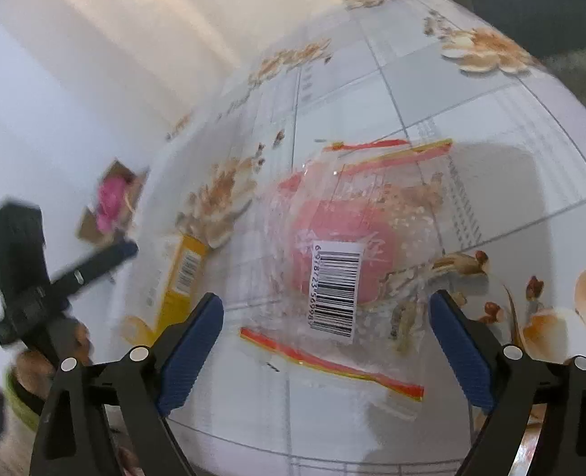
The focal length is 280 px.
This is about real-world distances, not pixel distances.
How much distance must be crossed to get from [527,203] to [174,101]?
1427 mm

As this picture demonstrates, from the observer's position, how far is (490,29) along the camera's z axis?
16.3 centimetres

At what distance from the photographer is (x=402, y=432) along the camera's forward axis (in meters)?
0.10

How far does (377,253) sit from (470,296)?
0.06 metres

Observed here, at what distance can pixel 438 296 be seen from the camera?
9.7cm

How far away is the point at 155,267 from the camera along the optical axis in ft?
0.80

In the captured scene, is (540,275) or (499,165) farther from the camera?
(499,165)

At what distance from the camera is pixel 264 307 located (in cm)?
18.6

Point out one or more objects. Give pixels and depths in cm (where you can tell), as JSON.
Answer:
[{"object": "barcode", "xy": [336, 290]}, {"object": "box", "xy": [180, 278], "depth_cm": 23.0}]

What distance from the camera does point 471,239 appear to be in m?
0.12

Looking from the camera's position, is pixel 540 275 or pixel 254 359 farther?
pixel 254 359

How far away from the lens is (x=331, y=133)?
222 mm

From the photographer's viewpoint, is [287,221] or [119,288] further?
[119,288]

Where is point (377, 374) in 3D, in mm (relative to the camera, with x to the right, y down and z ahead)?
(40, 68, 122)

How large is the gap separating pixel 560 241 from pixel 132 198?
1397 mm

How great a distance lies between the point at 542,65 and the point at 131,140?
161.7 cm

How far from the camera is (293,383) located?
148mm

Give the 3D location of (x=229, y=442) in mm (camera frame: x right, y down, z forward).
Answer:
(-50, 144, 154)
